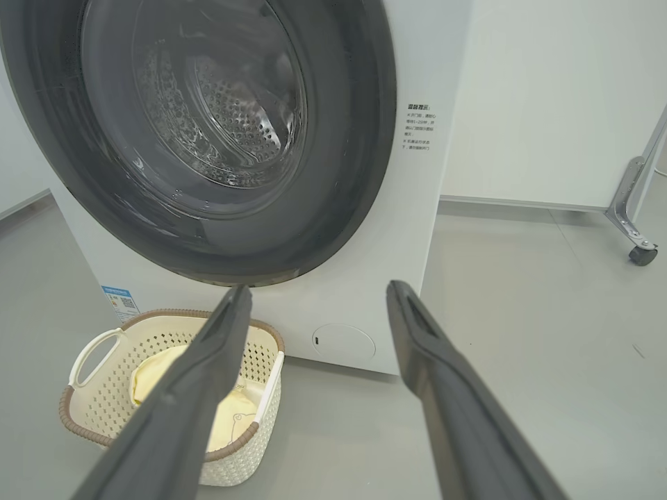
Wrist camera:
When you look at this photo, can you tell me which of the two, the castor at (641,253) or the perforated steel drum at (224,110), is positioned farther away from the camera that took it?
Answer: The castor is the farther one.
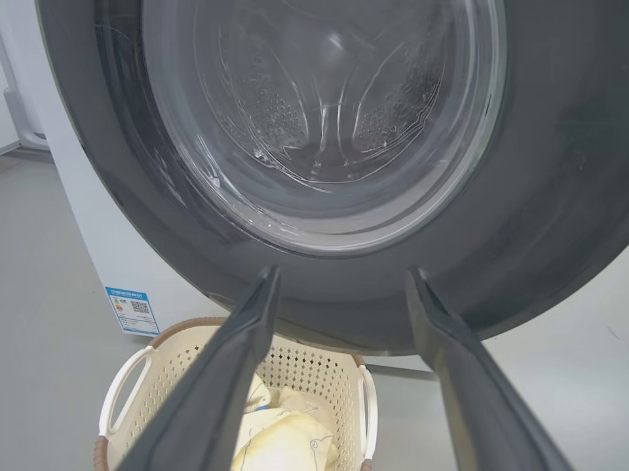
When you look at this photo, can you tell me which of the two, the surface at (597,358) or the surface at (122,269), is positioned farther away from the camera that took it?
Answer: The surface at (597,358) is the farther one.
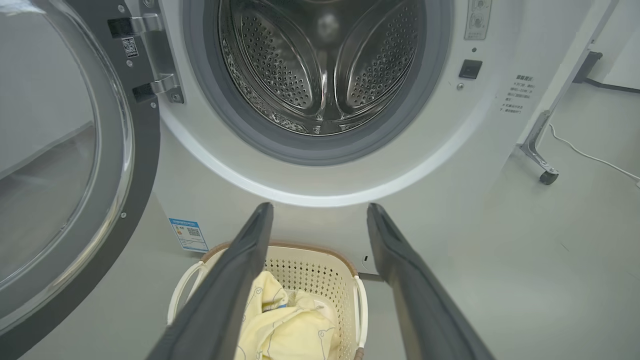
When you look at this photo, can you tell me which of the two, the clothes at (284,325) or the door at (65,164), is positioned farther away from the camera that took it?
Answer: The clothes is the farther one.
